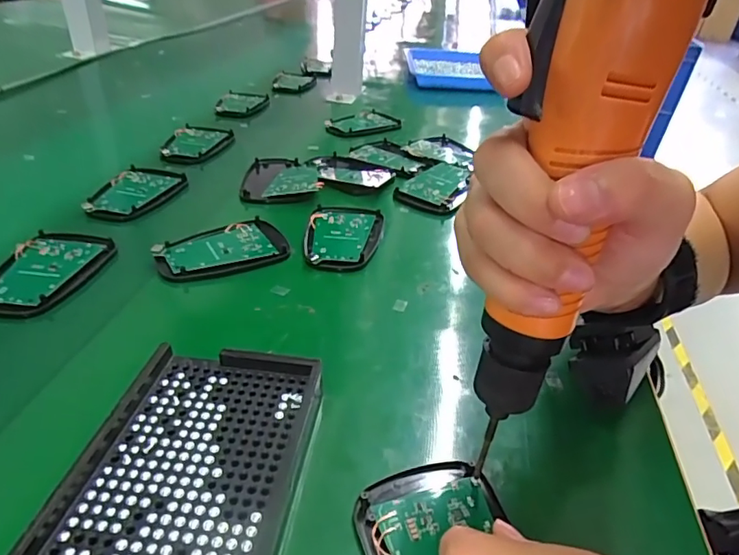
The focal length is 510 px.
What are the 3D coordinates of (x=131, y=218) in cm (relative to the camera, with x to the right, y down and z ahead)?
(-20.8, -5.2, 45.5)

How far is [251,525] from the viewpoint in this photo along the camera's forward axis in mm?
213

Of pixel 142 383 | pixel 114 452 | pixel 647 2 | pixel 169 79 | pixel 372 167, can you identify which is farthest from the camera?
pixel 169 79

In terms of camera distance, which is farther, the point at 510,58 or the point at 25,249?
the point at 25,249

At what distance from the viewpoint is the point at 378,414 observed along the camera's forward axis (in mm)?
282

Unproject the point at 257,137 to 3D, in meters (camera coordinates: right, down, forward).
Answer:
(-0.146, -0.185, 0.677)

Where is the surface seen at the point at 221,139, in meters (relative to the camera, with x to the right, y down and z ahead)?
(-0.173, -0.163, 0.608)

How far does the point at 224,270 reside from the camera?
0.386 meters

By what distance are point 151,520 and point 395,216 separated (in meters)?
0.325

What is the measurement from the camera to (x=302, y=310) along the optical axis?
35.2 centimetres

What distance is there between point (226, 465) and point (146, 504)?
1.37 inches

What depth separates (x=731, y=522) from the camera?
12.85 inches

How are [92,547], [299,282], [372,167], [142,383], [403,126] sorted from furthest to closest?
[403,126] > [372,167] > [299,282] > [142,383] > [92,547]

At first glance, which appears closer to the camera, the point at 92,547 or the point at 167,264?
the point at 92,547

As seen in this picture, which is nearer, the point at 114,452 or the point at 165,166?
the point at 114,452

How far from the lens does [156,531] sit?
8.28 inches

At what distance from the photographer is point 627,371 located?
259mm

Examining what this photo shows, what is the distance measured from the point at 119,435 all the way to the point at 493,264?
0.635 feet

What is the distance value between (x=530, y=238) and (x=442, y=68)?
881 mm

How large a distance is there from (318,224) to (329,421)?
0.206m

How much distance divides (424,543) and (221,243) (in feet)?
0.903

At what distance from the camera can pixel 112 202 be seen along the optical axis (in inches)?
18.21

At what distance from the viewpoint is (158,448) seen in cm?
24.2
